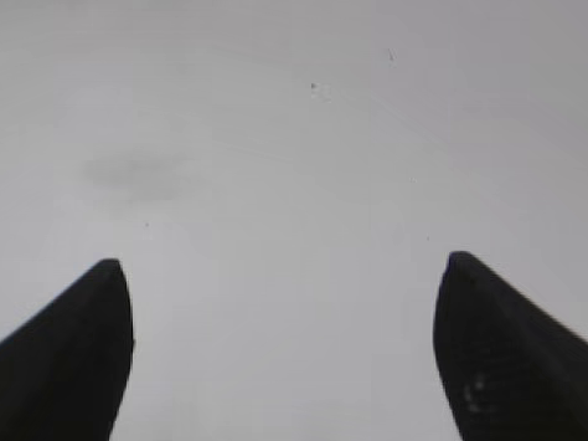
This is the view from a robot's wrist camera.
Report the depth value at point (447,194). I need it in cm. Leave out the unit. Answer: 32.7
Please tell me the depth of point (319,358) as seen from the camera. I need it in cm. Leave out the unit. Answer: 29.3
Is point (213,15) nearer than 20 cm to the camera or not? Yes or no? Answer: no
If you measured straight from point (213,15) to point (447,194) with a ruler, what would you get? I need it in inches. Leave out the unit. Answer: 6.9
